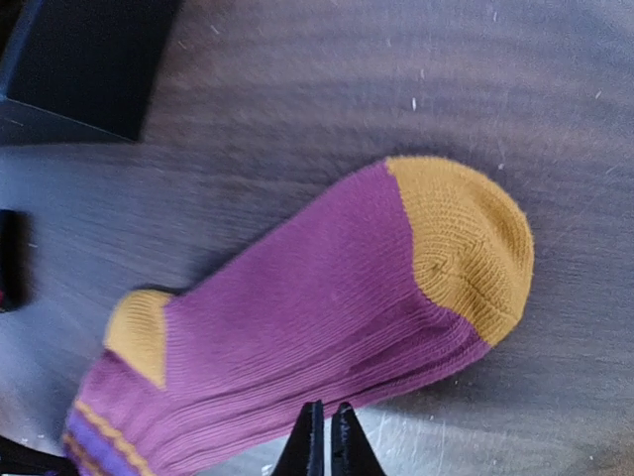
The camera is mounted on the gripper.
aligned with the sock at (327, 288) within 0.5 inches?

nope

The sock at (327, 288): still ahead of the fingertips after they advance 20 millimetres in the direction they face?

yep

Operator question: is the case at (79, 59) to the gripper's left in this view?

yep

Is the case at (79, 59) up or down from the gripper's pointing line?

up

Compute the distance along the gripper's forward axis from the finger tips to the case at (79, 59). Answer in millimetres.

52

